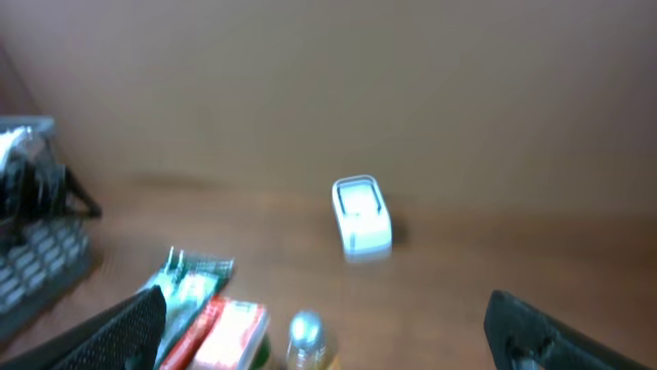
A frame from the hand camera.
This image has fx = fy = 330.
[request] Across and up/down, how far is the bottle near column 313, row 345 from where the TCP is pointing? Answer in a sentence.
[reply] The horizontal and vertical correction to target the bottle near column 313, row 345 is 0.011 meters to the left and 0.184 meters down.
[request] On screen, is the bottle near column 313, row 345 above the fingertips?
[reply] No.
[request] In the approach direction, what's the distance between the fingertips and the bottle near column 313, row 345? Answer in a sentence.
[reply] Only counting the approach direction, the bottle near column 313, row 345 is forward of the fingertip plane by 0.139 meters.
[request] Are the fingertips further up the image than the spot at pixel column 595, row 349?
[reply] Yes.
